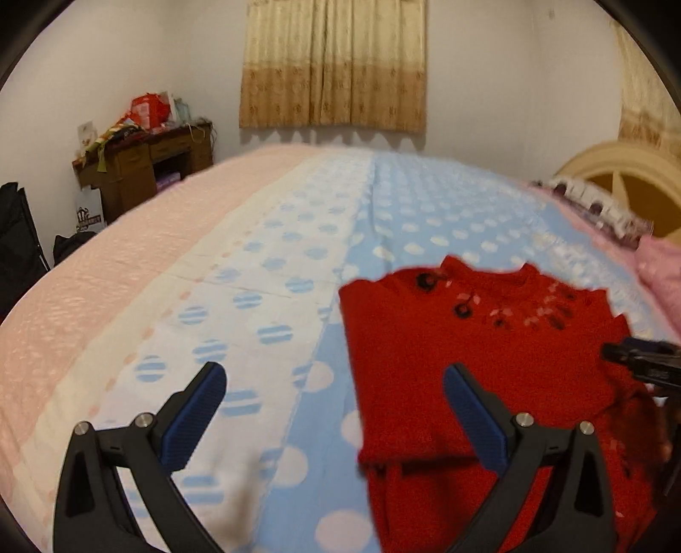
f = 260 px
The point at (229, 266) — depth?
0.30 meters
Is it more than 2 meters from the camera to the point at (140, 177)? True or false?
false
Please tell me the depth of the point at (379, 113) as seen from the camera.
1.66 meters
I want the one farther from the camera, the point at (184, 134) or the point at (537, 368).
the point at (184, 134)
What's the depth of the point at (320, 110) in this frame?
1.68 meters
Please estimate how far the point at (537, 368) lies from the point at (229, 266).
0.36 meters
